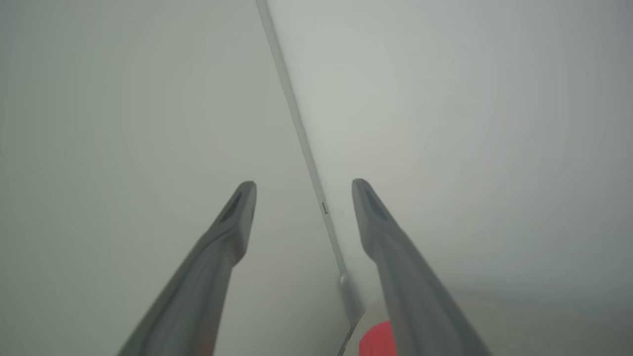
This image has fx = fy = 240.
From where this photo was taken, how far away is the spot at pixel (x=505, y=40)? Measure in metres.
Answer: 0.357
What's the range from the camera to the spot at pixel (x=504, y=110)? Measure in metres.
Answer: 0.388
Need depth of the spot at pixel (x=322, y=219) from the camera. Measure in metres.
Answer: 0.639
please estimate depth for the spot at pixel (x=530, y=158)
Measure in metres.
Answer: 0.391
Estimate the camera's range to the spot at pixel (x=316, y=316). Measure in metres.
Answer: 0.589
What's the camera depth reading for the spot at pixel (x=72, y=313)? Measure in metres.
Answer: 0.254
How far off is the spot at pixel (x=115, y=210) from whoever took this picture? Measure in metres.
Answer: 0.297
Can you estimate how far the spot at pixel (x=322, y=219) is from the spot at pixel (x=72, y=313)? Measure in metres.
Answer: 0.485
